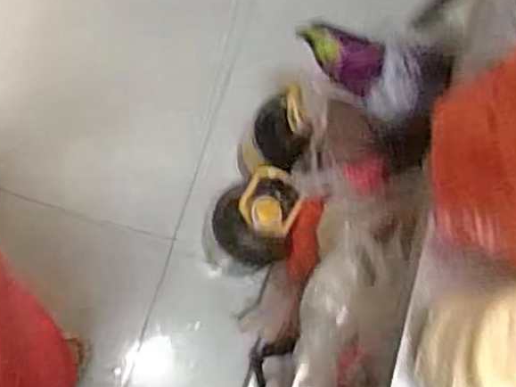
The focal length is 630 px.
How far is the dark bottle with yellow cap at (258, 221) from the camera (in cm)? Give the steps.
Edges: (258, 167), (258, 270)
True size ≈ 19.1 cm
Apparent size = 270 - 167 = 103 px
Depth = focal length · true size / apparent size = 630 · 19.1 / 103 = 116.8 cm
